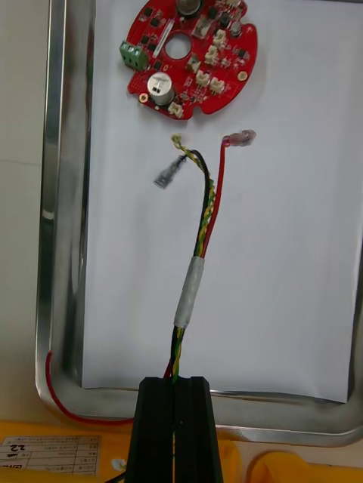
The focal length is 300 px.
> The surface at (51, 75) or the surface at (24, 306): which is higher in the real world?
the surface at (51, 75)
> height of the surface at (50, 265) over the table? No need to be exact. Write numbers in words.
three centimetres
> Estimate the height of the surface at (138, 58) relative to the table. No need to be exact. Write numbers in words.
two centimetres
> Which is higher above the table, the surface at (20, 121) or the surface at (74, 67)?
the surface at (74, 67)
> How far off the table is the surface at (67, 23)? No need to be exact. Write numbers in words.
three centimetres
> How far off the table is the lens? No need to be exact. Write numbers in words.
twenty-three centimetres
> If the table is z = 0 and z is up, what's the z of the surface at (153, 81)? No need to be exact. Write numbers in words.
three centimetres
